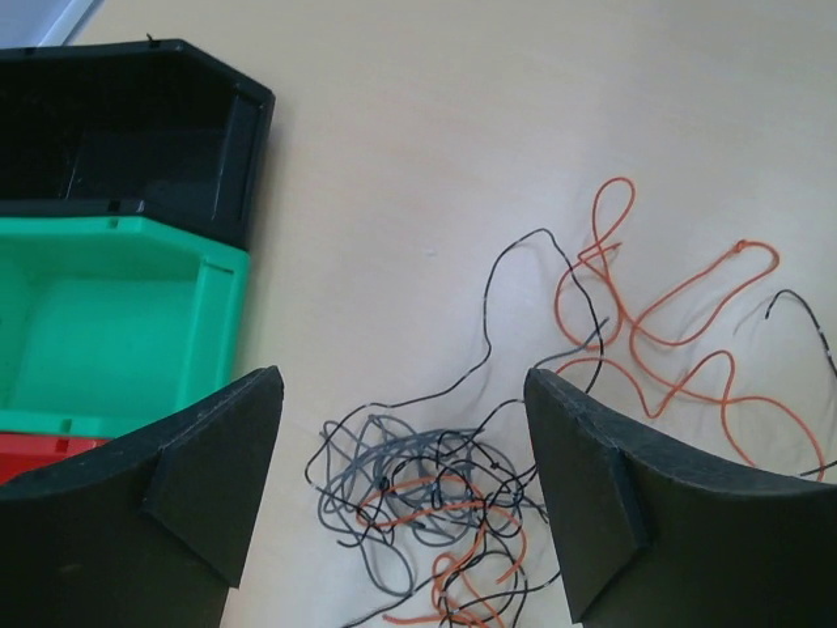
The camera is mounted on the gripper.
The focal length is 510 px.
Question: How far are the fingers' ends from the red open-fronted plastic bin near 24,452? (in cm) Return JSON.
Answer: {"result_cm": 23.0}

